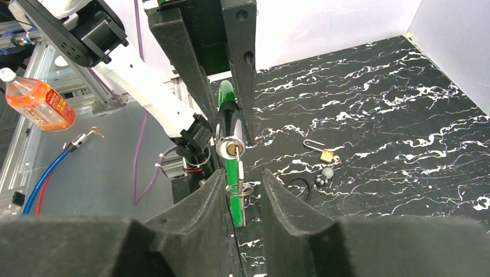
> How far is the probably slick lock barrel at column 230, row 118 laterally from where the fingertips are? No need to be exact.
It comes to 1 cm to the left.
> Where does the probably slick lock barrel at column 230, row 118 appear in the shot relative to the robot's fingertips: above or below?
In the shot, the probably slick lock barrel at column 230, row 118 is above the robot's fingertips.
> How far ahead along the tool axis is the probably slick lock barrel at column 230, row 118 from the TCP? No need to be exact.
Roughly 6 cm ahead of the tips.
